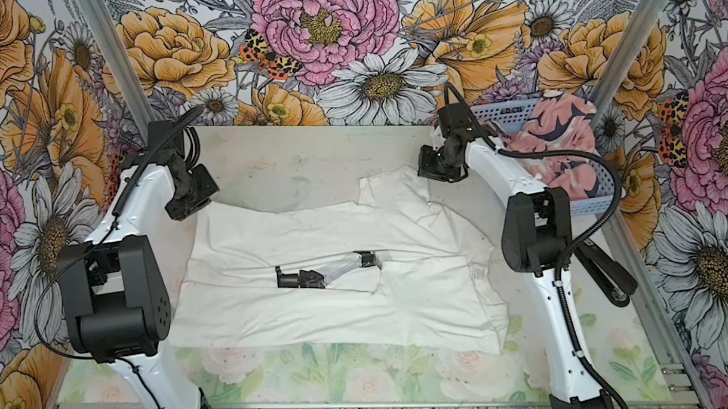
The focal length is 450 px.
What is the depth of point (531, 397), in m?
0.815
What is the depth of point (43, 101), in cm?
83.8
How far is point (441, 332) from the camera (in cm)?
86.9
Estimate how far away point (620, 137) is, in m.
1.130
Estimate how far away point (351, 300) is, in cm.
92.2
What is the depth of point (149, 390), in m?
0.568
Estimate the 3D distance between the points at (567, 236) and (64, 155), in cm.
93.6
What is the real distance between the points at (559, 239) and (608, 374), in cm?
32.8
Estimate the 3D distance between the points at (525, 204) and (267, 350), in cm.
54.1
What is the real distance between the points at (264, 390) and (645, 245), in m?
0.882
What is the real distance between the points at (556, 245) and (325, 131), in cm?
70.9
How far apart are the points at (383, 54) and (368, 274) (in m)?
0.522
